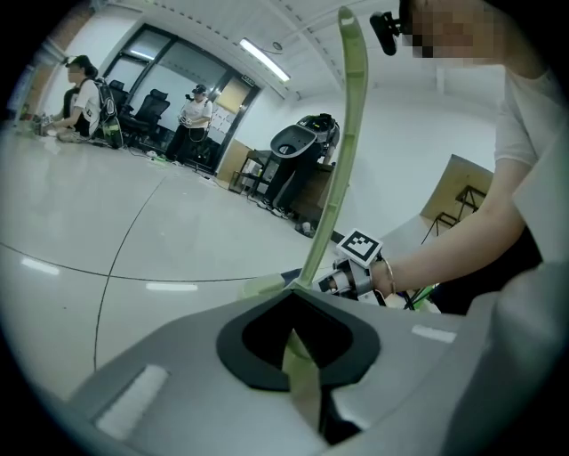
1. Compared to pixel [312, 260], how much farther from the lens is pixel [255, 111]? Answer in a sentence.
The depth of pixel [255, 111] exceeds that of pixel [312, 260] by 2.45 m.
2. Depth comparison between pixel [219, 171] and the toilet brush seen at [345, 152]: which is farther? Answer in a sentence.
Of pixel [219, 171] and the toilet brush seen at [345, 152], the one sitting further away is pixel [219, 171].
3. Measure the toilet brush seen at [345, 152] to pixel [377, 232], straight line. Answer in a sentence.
The straight-line distance between the toilet brush seen at [345, 152] and pixel [377, 232] is 1.53 m.
